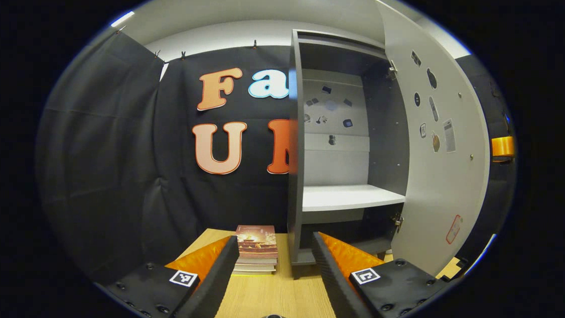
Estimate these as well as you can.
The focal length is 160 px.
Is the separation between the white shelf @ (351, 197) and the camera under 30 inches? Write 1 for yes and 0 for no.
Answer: 1
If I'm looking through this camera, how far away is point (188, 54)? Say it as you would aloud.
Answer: Thirty inches.
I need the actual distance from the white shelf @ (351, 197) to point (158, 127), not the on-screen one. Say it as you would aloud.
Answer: Forty-one inches.
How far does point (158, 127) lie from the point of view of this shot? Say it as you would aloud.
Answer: Twenty-eight inches.
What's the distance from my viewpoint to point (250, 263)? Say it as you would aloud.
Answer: Sixteen inches.
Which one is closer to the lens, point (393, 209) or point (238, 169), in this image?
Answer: Point (393, 209).
